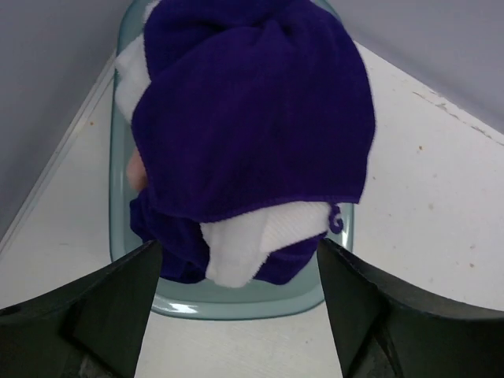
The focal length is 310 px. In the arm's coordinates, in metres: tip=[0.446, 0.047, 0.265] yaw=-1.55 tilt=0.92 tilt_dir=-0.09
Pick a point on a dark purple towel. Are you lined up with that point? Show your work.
Dark purple towel: at (254, 113)
Where the gripper would land if lowered straight down: (228, 232)
Offset right in the image ≈ 0.015 m
Offset up in the image ≈ 0.081 m
Image right, in the arm's axes = (cos(yaw), sin(yaw)) = (cos(-1.55), sin(-1.55)) = (0.021, -1.000)
Image up, in the arm's axes = (-sin(yaw), cos(yaw)) = (1.000, 0.021)
Move = offset right * image right + offset up * image up = 0.015 * (0.021, -1.000) + 0.081 * (1.000, 0.021) = (0.081, -0.013) m
Goal = tip + move = (0.446, 0.047) + (0.081, -0.013) = (0.527, 0.034) m
Distance to move = sqrt(0.081^2 + (-0.013)^2) = 0.082 m
Lined up (within 0.02 m)? 0.082 >= 0.02, so no
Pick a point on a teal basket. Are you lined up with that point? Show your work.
Teal basket: at (207, 301)
Where the gripper would land if lowered straight down: (228, 232)
Offset right in the image ≈ -0.015 m
Offset up in the image ≈ -0.076 m
Image right, in the arm's axes = (cos(yaw), sin(yaw)) = (cos(-1.55), sin(-1.55)) = (0.021, -1.000)
Image up, in the arm's axes = (-sin(yaw), cos(yaw)) = (1.000, 0.021)
Move = offset right * image right + offset up * image up = -0.015 * (0.021, -1.000) + (-0.076) * (1.000, 0.021) = (-0.076, 0.013) m
Goal = tip + move = (0.446, 0.047) + (-0.076, 0.013) = (0.370, 0.060) m
Distance to move = sqrt((-0.076)^2 + 0.013^2) = 0.077 m
Lined up (within 0.02 m)? 0.077 >= 0.02, so no
